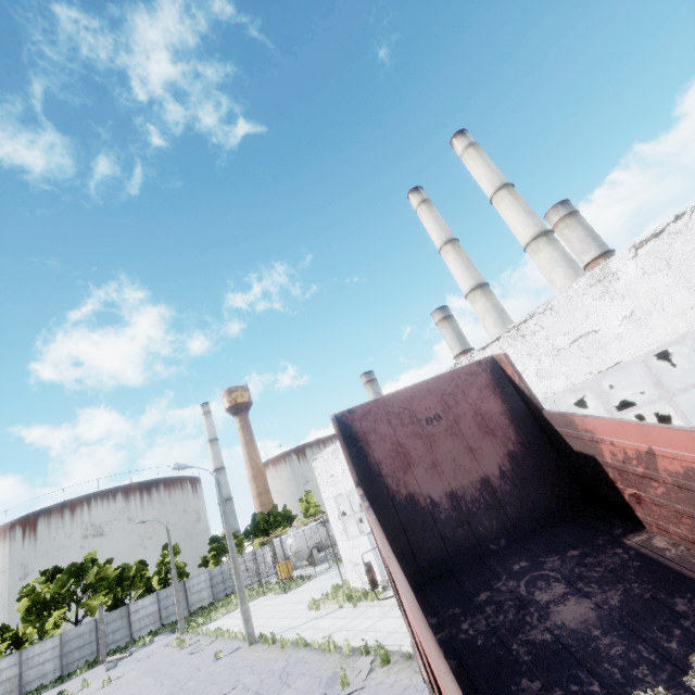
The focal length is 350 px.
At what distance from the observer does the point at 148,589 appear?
46.0 m

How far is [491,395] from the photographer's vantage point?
574 cm

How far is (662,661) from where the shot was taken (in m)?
2.71

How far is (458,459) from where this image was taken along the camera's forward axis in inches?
208

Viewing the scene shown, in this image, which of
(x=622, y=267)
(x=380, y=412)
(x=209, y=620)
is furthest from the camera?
(x=209, y=620)

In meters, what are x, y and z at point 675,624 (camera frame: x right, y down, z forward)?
(2.78, 2.35, 2.94)

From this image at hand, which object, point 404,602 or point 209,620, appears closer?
point 404,602

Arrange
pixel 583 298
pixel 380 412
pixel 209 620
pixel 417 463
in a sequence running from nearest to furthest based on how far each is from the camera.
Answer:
pixel 417 463, pixel 380 412, pixel 583 298, pixel 209 620

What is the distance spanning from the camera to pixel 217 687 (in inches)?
562

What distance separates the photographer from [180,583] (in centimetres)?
4194

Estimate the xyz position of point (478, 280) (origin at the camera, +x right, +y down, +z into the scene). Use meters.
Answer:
(13.03, -6.65, 34.59)

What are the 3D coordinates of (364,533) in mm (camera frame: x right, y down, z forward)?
(945, 10451, 19500)

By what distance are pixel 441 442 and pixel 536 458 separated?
4.66 feet

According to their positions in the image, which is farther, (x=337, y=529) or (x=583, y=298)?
(x=337, y=529)

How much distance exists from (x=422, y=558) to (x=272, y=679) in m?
13.1

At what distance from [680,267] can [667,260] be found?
1.17ft

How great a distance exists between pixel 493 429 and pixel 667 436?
7.36ft

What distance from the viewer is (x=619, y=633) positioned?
3.04m

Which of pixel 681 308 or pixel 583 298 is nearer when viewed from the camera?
pixel 681 308

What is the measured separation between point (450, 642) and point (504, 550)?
1526mm

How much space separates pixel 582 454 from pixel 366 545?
693 inches

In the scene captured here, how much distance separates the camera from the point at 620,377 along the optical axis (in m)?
21.6

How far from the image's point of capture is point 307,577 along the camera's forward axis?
3152 centimetres
